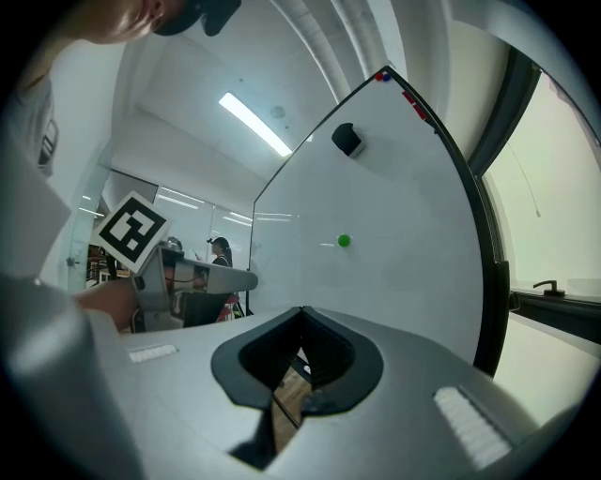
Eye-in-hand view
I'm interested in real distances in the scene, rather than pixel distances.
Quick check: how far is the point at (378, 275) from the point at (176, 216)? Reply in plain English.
Roughly 292 centimetres in a straight line.
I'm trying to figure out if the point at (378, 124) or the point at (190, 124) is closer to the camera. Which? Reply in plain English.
The point at (378, 124) is closest.
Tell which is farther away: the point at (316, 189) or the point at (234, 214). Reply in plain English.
The point at (234, 214).
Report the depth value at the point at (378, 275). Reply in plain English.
It's 25 centimetres away.
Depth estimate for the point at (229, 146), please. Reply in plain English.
Approximately 239 centimetres.
